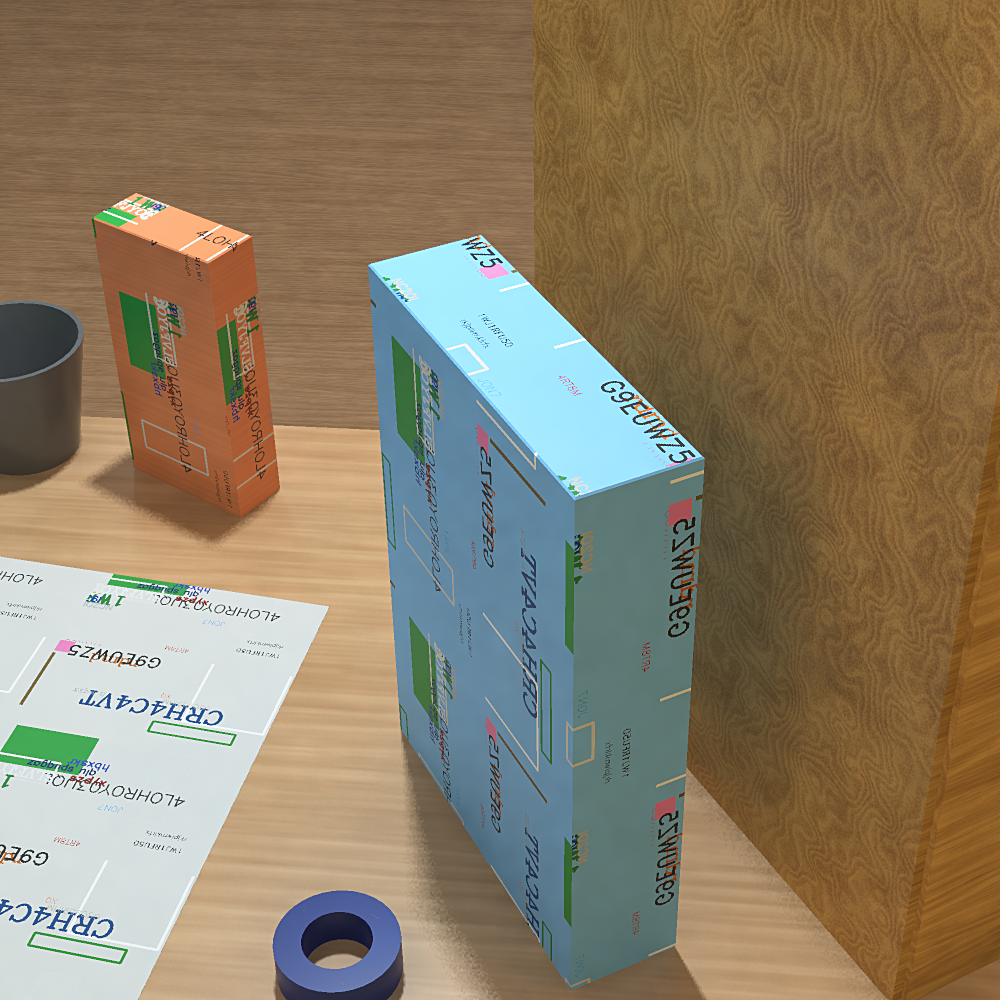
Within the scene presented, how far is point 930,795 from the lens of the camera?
74.6 cm

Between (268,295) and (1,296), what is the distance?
0.370 m

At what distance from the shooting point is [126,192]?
2.828m

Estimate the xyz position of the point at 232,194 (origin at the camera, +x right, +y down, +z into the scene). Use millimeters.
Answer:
(-401, -458, 2816)

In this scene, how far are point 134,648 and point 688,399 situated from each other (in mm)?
365

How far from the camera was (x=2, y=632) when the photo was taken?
1032 millimetres

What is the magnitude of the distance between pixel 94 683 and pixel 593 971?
32.5 cm

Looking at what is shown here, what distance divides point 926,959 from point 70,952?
382 millimetres

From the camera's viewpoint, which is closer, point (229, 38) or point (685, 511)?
point (685, 511)

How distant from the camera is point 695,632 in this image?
2.906 feet

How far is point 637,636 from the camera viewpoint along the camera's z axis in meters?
0.722

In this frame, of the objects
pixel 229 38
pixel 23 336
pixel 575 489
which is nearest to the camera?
pixel 575 489

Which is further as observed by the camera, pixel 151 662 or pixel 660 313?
pixel 151 662

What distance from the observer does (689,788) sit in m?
0.930

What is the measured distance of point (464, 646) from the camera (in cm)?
83.0

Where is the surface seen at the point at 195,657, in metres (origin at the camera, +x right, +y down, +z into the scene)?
(-0.164, 0.085, 1.013)

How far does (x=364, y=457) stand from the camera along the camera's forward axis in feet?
3.792
